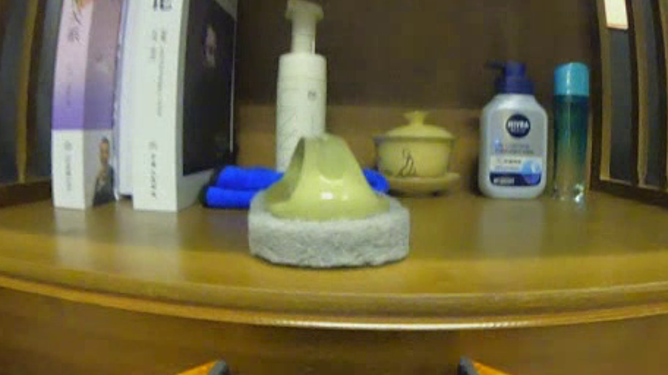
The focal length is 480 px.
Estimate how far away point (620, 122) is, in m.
0.446
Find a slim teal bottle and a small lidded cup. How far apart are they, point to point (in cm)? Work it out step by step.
Slim teal bottle: at (570, 128), depth ≈ 41.3 cm
Small lidded cup: at (415, 154), depth ≈ 40.9 cm
Gap in the image plane ≈ 15.1 cm
Depth gap = 41.3 − 40.9 = 0.4 cm
Total distance = √(gap in the image plane² + depth gap²) = √(15.1² + 0.4²) = 15.1 cm
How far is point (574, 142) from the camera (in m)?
0.414
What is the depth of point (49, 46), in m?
0.325
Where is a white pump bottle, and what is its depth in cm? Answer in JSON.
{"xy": [301, 82], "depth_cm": 39.7}
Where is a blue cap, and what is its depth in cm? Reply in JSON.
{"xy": [513, 81], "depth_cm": 40.7}
